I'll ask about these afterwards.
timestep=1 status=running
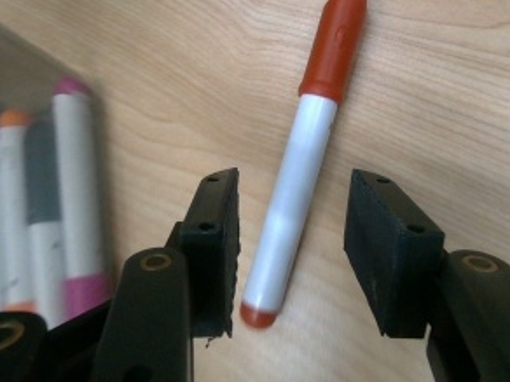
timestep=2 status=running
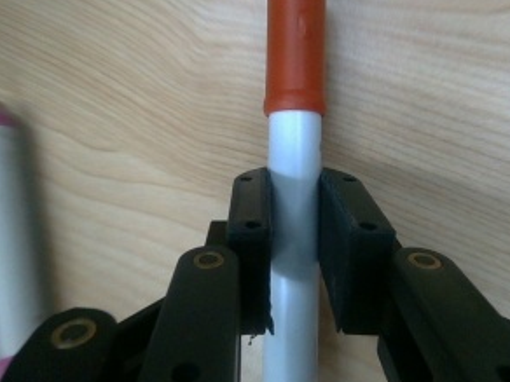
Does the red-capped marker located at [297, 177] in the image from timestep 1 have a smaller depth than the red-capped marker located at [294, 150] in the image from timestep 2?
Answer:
No
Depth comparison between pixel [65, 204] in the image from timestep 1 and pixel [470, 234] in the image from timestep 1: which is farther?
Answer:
Pixel [65, 204] in the image from timestep 1
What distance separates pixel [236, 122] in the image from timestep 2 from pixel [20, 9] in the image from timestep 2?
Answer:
Around 4 in
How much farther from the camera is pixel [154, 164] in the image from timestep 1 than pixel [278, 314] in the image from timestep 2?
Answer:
3 in
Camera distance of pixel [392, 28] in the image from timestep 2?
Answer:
Around 5 in
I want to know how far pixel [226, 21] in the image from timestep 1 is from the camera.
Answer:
Around 7 in
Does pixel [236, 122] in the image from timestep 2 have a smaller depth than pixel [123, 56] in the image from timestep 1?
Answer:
Yes
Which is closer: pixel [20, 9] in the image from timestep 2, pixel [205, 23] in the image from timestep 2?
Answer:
Pixel [205, 23] in the image from timestep 2
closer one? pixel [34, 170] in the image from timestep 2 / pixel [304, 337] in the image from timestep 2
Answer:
Pixel [304, 337] in the image from timestep 2
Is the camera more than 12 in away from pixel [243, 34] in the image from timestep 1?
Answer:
No
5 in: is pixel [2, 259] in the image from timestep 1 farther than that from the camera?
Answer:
Yes
